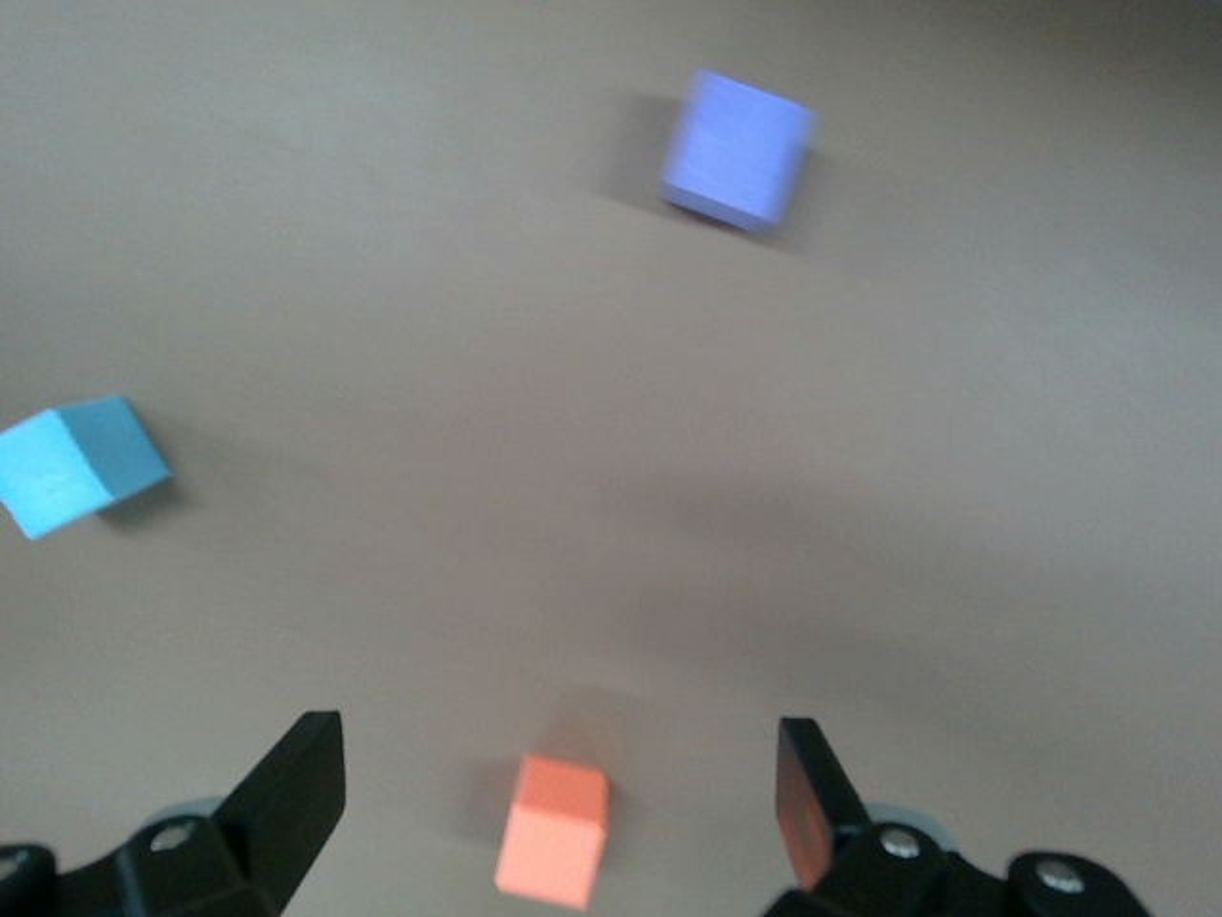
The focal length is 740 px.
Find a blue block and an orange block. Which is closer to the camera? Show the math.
Blue block: pixel (77, 467), depth: about 42.8 cm
Orange block: pixel (554, 853), depth: about 49.0 cm
Depths: 42.8 < 49.0
Closer: blue block
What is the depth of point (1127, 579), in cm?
50.9
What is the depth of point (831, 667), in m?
0.523
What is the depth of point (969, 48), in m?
0.440
